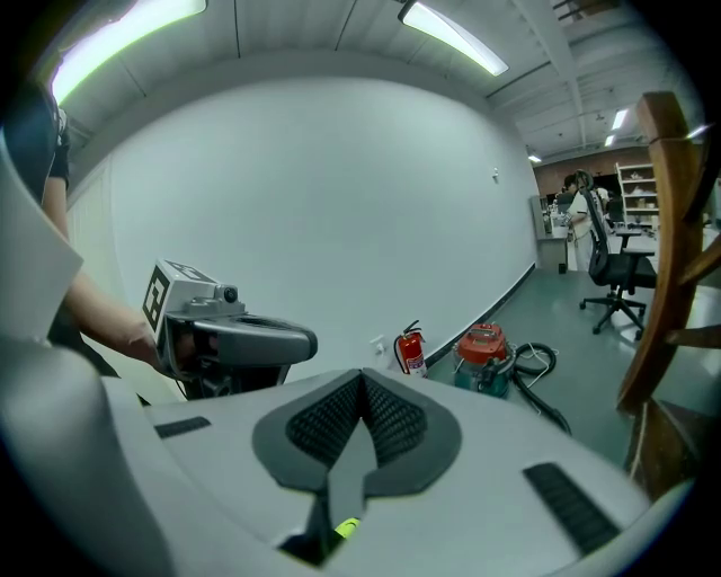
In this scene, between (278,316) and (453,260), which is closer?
(278,316)

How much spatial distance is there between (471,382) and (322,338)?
76.2 centimetres

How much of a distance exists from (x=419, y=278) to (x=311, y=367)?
0.818 metres

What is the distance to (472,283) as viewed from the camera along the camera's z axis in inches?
47.90

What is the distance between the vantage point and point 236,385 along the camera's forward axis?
0.148 m

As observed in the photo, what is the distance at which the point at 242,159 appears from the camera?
2.023 ft

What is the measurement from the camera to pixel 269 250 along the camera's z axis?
0.728 meters

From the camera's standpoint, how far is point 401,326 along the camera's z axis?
1011 mm

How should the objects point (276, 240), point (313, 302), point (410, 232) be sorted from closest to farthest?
point (276, 240)
point (313, 302)
point (410, 232)

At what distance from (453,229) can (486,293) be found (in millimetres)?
690

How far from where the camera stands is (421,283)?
3.382 feet

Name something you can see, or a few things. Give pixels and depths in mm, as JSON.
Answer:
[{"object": "vacuum cleaner", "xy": [484, 344], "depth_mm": 621}]

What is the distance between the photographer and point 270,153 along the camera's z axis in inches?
25.97

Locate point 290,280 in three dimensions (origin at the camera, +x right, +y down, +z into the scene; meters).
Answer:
(-0.333, -0.032, 0.774)

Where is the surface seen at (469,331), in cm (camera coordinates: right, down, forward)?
(53.8, 22.3, 73.8)

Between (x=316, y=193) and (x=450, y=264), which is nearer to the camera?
(x=316, y=193)

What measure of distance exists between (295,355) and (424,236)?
106.1cm

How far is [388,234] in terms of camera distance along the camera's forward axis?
0.919 meters
